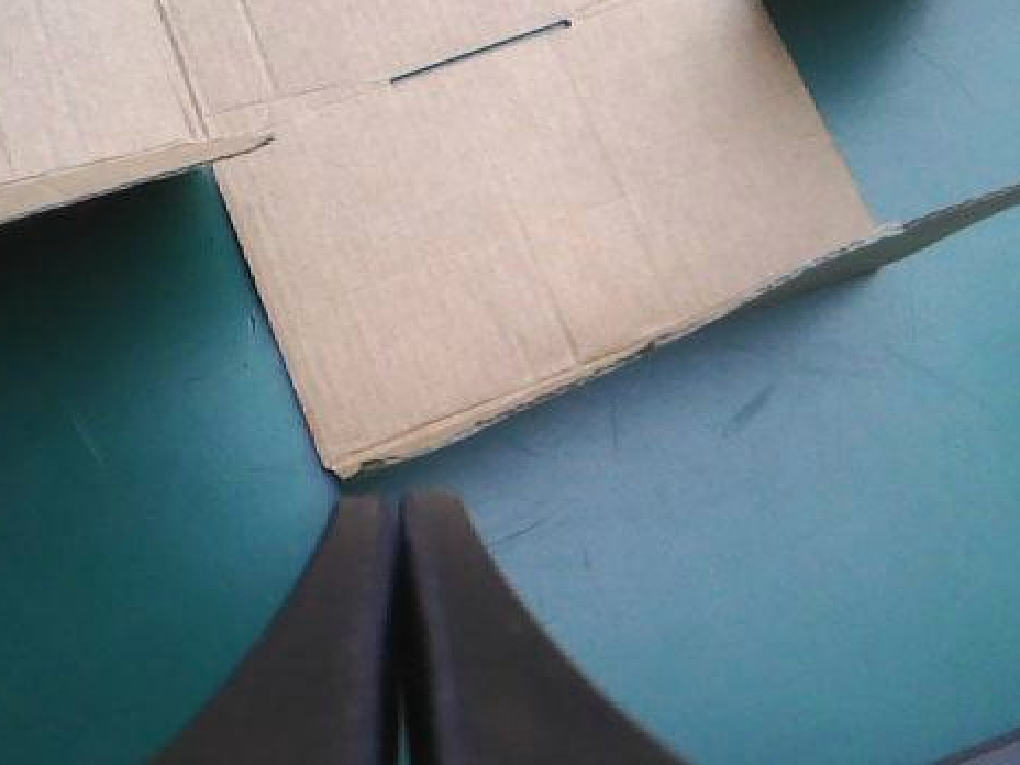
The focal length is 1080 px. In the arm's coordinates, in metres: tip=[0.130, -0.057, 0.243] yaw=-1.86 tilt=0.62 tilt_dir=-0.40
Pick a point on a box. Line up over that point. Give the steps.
Box: at (526, 187)
Going straight down, the gripper lands at: (342, 571)
Gap right in the picture ≈ 0.054 m
Gap up in the picture ≈ 0.106 m
Picture right, in the arm's axes = (cos(yaw), sin(yaw)) = (cos(-1.86), sin(-1.86)) = (-0.285, -0.958)
Picture up, in the arm's axes = (-sin(yaw), cos(yaw)) = (0.958, -0.285)
Move = gap right × picture right + gap up × picture up = 0.054 × (-0.285, -0.958) + 0.106 × (0.958, -0.285) = (0.086, -0.082) m
Target = tip + move = (0.130, -0.057) + (0.086, -0.082) = (0.216, -0.139) m
Distance to move = √(0.086² + (-0.082)²) = 0.119 m
Already lined up (within 0.02 m)? 0.119 ≥ 0.02, so no
